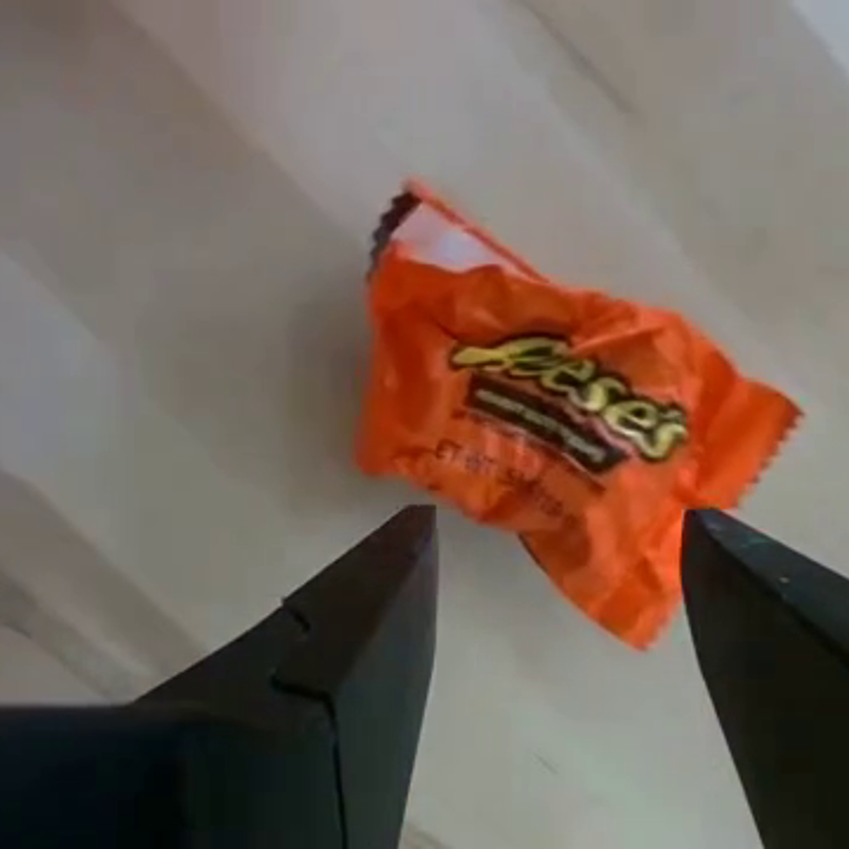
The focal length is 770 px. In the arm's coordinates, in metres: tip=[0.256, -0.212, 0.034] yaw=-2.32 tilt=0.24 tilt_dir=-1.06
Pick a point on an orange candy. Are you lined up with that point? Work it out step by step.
Orange candy: pixel (560, 425)
Where the gripper would land: (557, 508)
Error right in the image ≈ 0.001 m
Error up in the image ≈ 0.014 m
Image right, in the arm's axes = (cos(yaw), sin(yaw)) = (cos(-2.32), sin(-2.32)) = (-0.681, -0.732)
Image up, in the arm's axes = (-sin(yaw), cos(yaw)) = (0.732, -0.681)
Move = error right × image right + error up × image up = 0.001 × (-0.681, -0.732) + 0.014 × (0.732, -0.681) = (0.010, -0.010) m
Target = tip + move = (0.256, -0.212) + (0.010, -0.010) = (0.266, -0.222) m
Distance to move = √(0.010² + (-0.010)²) = 0.014 m
Lined up (within 0.02 m)? 0.014 < 0.02, so yes
